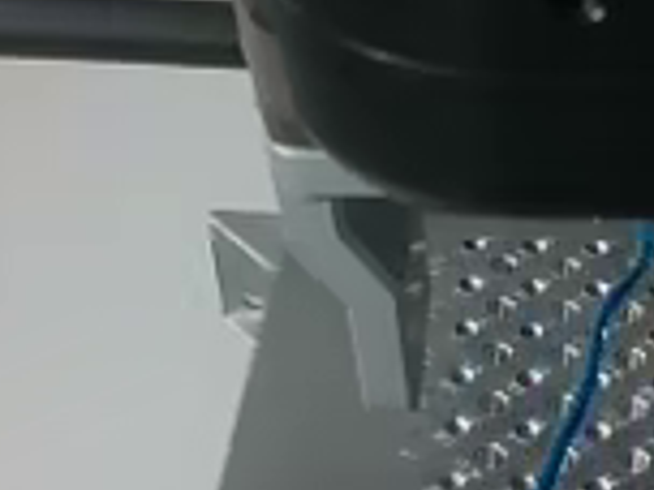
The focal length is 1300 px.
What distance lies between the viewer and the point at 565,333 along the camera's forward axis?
1.281 ft

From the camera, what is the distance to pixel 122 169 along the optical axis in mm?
507

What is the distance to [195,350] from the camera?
1.407 ft

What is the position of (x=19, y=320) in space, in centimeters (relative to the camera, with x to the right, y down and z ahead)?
(-9.7, 2.5, 44.2)

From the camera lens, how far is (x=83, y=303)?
44.6cm

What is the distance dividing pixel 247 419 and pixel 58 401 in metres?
0.069

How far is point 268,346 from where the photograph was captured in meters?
0.399

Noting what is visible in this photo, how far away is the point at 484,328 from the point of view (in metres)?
0.396

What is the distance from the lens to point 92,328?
0.438 metres

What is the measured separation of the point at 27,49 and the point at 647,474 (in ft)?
1.219

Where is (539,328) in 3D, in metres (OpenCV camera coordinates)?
(0.064, 0.025, 0.394)

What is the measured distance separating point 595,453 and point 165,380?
0.140 metres

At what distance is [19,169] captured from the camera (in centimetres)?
51.2

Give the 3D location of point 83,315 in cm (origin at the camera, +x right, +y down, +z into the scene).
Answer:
(-7.7, 2.3, 44.1)

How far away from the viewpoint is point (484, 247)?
425mm
